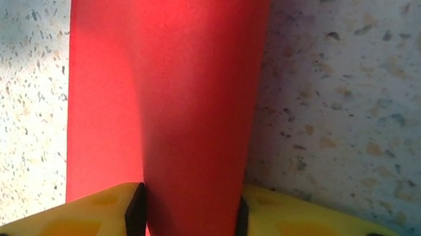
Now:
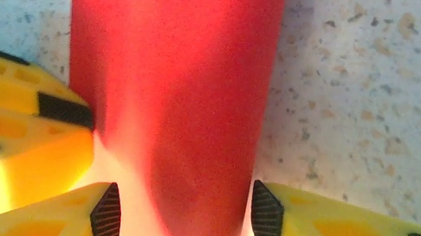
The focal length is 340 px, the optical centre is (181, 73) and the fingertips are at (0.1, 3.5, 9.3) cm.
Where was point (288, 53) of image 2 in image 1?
[285, 67]
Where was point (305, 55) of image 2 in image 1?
[303, 71]
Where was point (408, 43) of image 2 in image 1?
out of view
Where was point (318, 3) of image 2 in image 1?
[320, 10]
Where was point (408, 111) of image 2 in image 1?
out of view
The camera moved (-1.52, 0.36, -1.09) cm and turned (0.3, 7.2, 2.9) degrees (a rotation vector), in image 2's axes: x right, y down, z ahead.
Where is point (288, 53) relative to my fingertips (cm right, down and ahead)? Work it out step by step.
In image 1: (285, 67)
Lens distortion: small
Without the rotation = (285, 67) rotated by (-0.3, -7.2, -2.9) degrees = (239, 65)
Shift in x = 239 - 288 = -49 px
Pixels from centre = 239 - 181 = 58 px
Depth = (focal length · move right - pixels from centre · move ahead) / shift = (340 · (-1.52) - 58 · (-1.09)) / (-49) = (-516.8 - (-63.22)) / (-49) = -453.58 / (-49) = 9.3 cm
Right of the camera = (x - centre x) · depth / focal length = (288 - 181) · 9.3 / 340 = 2.9 cm
Down from the camera = (y - centre y) · depth / focal length = (53 - 73) · 9.3 / 340 = -0.5 cm
Offset = (right, down, depth) - fingertips = (2.9, -0.5, 9.3) - (0.1, 3.5, 9.3) = (2.8, -4.0, 0.0) cm
Between the fingers? no
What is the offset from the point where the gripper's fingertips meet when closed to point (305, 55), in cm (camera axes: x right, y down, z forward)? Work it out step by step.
In image 1: (303, 71)
Lens distortion: small
Without the rotation = (303, 71) rotated by (-0.3, -7.2, -2.9) degrees = (256, 68)
Shift in x = 256 - 305 = -49 px
Pixels from centre = 256 - 181 = 75 px
Depth = (focal length · move right - pixels from centre · move ahead) / shift = (340 · (-1.52) - 75 · (-1.09)) / (-49) = (-516.8 - (-81.75)) / (-49) = -435.05 / (-49) = 8.9 cm
Right of the camera = (x - centre x) · depth / focal length = (305 - 181) · 8.9 / 340 = 3.2 cm
Down from the camera = (y - centre y) · depth / focal length = (55 - 73) · 8.9 / 340 = -0.5 cm
Offset = (right, down, depth) - fingertips = (3.2, -0.5, 8.9) - (0.1, 3.5, 9.3) = (3.1, -4.0, -0.4) cm
Between the fingers? no
